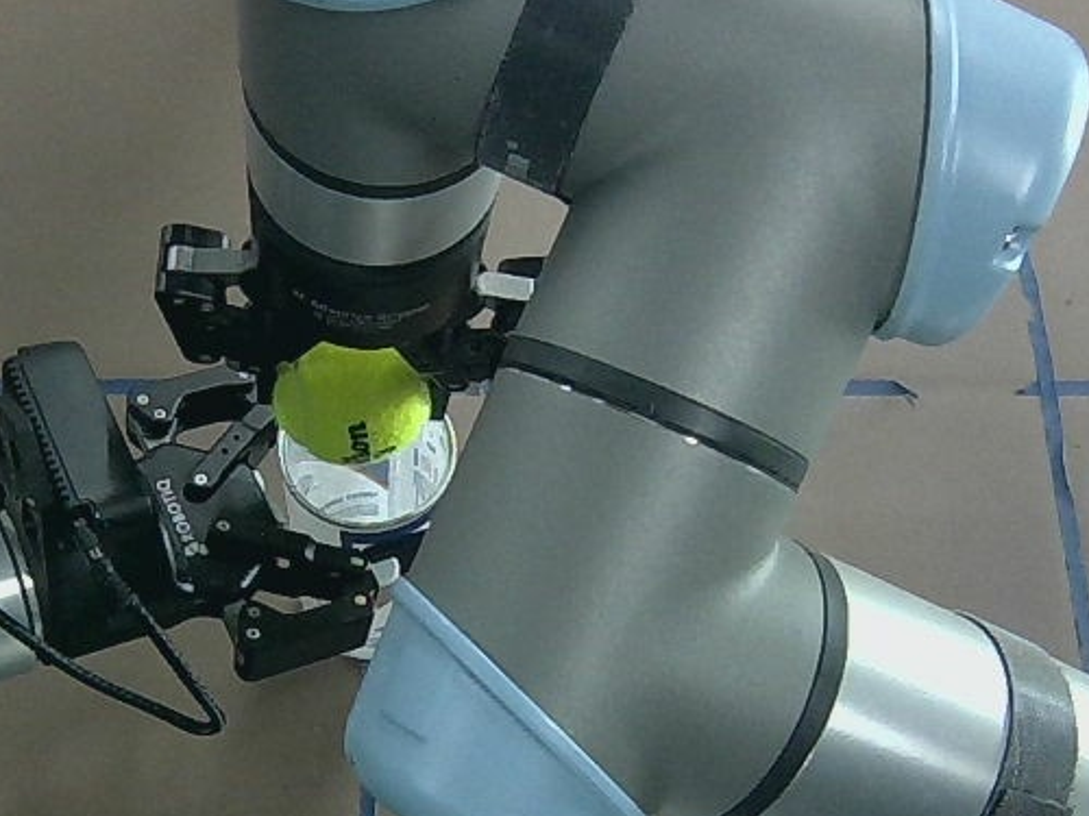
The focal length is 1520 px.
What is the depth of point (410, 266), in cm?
45.4
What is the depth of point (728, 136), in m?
0.319
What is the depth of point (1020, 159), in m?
0.313
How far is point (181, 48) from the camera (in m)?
0.981
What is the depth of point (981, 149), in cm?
31.3
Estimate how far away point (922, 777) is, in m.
0.350
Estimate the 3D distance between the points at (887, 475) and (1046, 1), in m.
0.364
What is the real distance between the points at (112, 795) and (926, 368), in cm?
53.1
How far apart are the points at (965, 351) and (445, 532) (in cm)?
66.2
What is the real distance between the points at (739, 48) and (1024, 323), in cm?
67.4
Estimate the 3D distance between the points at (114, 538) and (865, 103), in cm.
36.5
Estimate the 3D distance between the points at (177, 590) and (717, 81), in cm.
35.4
